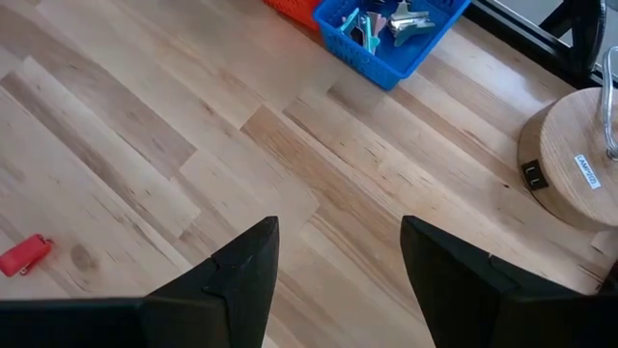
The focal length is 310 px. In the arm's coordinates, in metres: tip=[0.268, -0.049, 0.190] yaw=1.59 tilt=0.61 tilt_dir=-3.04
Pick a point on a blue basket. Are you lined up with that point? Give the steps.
Blue basket: pixel (387, 67)
Spot straight below the gripper: (338, 244)
Gap right in the image ≈ 0.048 m
Gap up in the image ≈ 0.158 m
Image right, in the arm's axes = (cos(yaw), sin(yaw)) = (cos(1.59), sin(1.59)) = (-0.019, 1.000)
Image up, in the arm's axes = (-sin(yaw), cos(yaw)) = (-1.000, -0.019)
Move = gap right × image right + gap up × image up = 0.048 × (-0.019, 1.000) + 0.158 × (-1.000, -0.019) = (-0.159, 0.045) m
New position = tip + move = (0.268, -0.049) + (-0.159, 0.045) = (0.109, -0.004) m
Length of the move = √((-0.159)² + 0.045²) = 0.165 m
Lined up (within 0.02 m)? 0.165 ≥ 0.02, so no
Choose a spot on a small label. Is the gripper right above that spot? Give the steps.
Small label: pixel (580, 159)
Spot straight below the gripper: (338, 244)
Gap right in the image ≈ 0.230 m
Gap up in the image ≈ 0.077 m
Image right, in the arm's axes = (cos(yaw), sin(yaw)) = (cos(1.59), sin(1.59)) = (-0.019, 1.000)
Image up, in the arm's axes = (-sin(yaw), cos(yaw)) = (-1.000, -0.019)
Move = gap right × image right + gap up × image up = 0.230 × (-0.019, 1.000) + 0.077 × (-1.000, -0.019) = (-0.081, 0.229) m
New position = tip + move = (0.268, -0.049) + (-0.081, 0.229) = (0.187, 0.180) m
Length of the move = √((-0.081)² + 0.229²) = 0.243 m
Lined up (within 0.02 m)? 0.243 ≥ 0.02, so no
